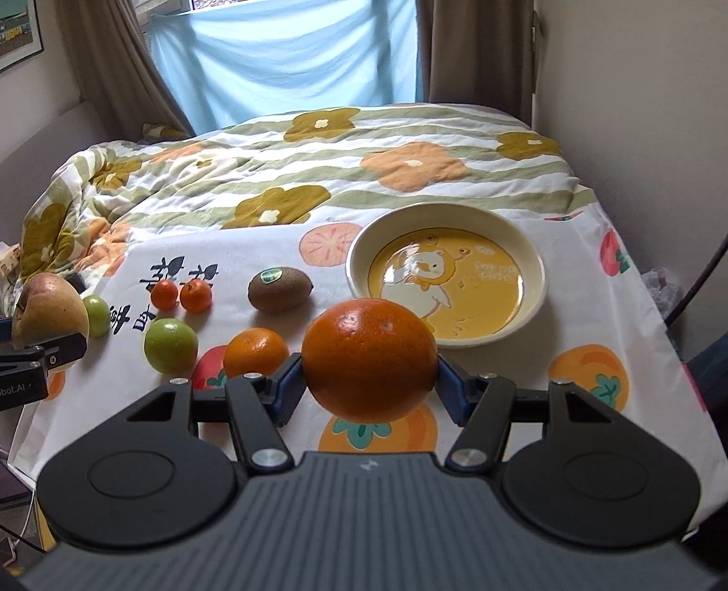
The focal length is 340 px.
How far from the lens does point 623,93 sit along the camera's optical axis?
2.156 feet

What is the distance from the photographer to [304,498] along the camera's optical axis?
4.7 cm

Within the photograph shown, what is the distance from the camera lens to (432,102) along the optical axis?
1370 millimetres

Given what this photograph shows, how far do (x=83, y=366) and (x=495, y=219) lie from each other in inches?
21.03

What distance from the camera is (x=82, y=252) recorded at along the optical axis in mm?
788

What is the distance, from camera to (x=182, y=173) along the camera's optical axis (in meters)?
1.011

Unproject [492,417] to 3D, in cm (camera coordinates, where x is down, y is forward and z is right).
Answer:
(3.3, 7.3, 3.0)

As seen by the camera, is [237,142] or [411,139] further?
[237,142]

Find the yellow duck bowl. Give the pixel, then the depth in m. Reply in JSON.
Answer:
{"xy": [455, 211], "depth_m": 0.391}

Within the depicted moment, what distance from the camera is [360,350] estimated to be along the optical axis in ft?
0.387

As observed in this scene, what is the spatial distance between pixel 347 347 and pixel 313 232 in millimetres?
329

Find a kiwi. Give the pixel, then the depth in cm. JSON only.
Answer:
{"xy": [280, 296], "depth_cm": 32.3}

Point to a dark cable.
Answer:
(701, 277)

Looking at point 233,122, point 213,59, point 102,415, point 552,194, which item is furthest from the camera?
point 233,122

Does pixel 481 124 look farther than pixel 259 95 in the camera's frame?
No

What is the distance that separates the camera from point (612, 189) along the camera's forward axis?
0.840m

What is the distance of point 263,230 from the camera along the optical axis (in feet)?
1.467

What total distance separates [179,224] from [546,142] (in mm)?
1154

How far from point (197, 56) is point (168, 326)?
1638 mm

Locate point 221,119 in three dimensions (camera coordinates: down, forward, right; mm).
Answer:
(-837, 1504, -755)
